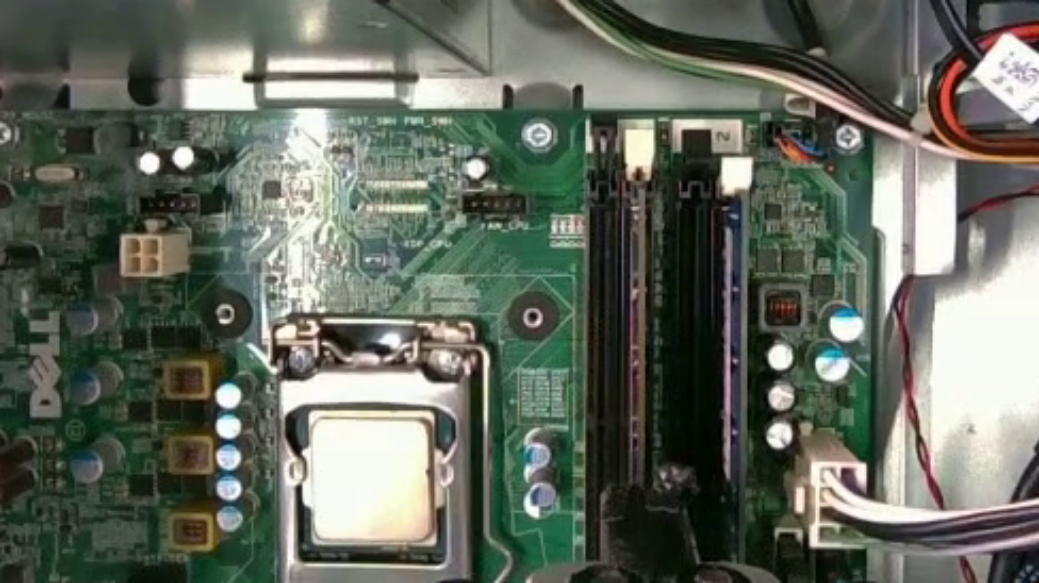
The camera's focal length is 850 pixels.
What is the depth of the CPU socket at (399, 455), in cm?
19.7
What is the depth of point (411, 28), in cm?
14.0
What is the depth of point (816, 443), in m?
0.186
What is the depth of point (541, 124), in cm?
20.2
